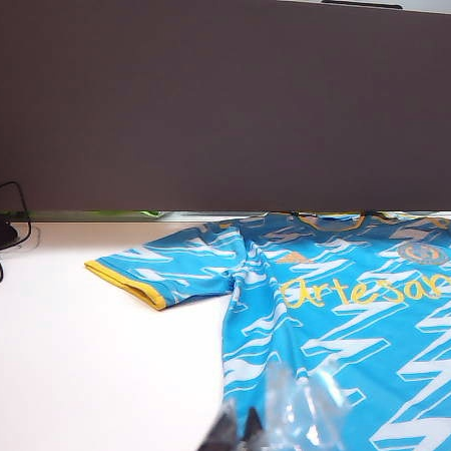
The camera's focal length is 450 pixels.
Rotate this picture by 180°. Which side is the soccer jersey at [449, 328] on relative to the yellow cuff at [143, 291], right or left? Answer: left
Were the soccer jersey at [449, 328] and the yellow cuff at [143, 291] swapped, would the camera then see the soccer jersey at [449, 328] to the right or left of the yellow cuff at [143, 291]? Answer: left
